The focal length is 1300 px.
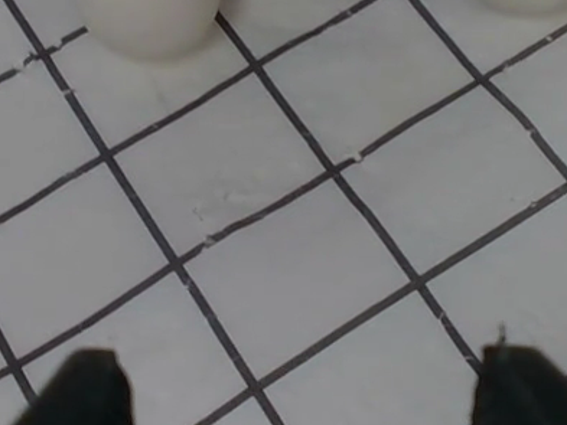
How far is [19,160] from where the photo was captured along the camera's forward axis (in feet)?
1.159

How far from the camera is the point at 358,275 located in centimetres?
33.0

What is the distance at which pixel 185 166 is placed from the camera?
0.347 meters

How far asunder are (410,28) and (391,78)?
0.055 feet

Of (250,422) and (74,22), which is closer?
(250,422)

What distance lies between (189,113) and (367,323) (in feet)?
0.253

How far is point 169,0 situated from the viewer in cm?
33.8

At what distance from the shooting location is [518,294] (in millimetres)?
323

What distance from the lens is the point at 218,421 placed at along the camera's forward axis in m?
0.319

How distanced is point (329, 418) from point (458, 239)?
0.183 feet

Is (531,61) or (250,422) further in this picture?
(531,61)

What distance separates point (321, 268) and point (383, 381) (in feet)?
0.108

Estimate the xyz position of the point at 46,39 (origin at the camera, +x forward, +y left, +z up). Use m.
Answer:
(0.369, 0.068, 0.049)

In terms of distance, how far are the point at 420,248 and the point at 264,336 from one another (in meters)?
0.045

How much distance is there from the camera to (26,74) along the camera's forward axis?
1.195ft

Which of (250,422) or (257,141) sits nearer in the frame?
(250,422)

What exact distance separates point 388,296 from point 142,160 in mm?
76

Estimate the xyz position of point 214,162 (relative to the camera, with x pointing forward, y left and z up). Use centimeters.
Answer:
(34.7, 1.8, 1.3)

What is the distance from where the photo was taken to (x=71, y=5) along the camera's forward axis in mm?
372

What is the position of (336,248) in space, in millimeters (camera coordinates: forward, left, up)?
(333, -14, -9)

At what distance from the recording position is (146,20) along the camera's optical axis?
1.116 feet
